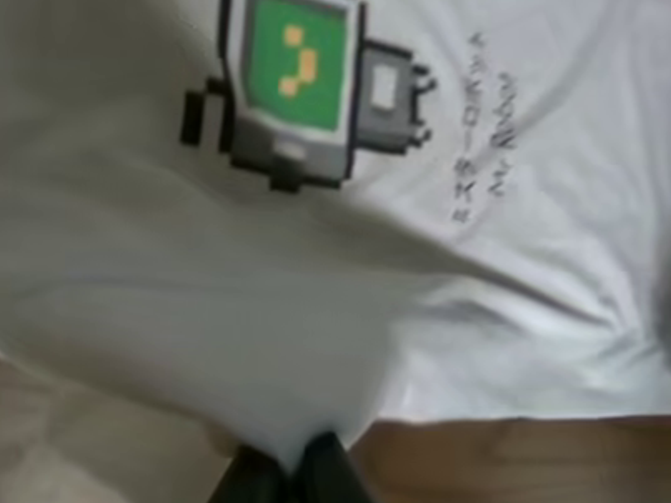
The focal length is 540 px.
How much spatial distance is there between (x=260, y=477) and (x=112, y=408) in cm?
20.0

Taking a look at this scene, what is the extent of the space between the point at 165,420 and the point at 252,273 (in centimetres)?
8.2

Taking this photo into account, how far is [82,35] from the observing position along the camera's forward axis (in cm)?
22.0

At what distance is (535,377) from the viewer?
15.27 inches

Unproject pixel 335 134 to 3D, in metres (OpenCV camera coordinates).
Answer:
(-0.001, -0.062, 0.287)

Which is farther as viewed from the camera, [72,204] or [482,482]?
[482,482]

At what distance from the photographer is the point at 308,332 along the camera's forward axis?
0.934ft

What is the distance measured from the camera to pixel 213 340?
25.3 cm

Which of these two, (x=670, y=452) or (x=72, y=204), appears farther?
(x=670, y=452)

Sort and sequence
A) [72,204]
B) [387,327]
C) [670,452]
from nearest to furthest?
[72,204] < [387,327] < [670,452]

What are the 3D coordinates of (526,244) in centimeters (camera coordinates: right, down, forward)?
(12.5, -0.5, 37.0)

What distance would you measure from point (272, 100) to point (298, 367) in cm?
13.7

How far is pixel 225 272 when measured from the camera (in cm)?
25.6

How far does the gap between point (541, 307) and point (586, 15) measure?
0.20 metres

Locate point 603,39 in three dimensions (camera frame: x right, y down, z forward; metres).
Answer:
(0.183, -0.146, 0.390)

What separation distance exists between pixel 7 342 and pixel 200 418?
0.10 m

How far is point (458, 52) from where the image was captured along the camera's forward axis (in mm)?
326

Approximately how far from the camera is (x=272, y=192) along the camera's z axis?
0.27 meters

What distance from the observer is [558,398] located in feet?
1.33

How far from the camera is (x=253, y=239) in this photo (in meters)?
0.27

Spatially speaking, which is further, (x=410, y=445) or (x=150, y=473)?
(x=410, y=445)

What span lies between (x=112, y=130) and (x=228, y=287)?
89mm

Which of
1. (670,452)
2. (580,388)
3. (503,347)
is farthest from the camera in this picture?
(670,452)
